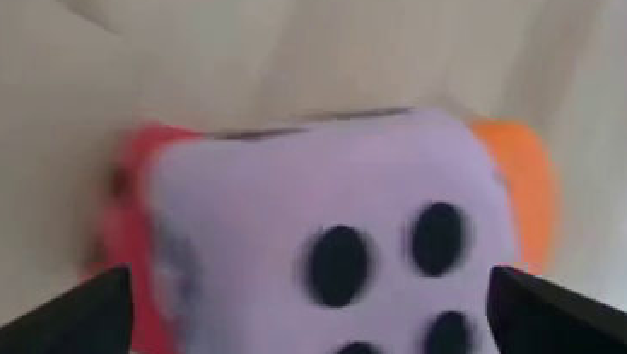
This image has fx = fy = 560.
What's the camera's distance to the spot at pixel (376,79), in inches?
Approximately 12 in.

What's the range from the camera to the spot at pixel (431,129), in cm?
Close to 13 cm.

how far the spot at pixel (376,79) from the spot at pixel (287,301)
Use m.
Roughly 0.20 m in a straight line.

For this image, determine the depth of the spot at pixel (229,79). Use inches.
Around 10 in.

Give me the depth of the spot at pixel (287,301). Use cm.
The camera is 11 cm from the spot at pixel (287,301).

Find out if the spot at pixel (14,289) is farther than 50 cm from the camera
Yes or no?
no

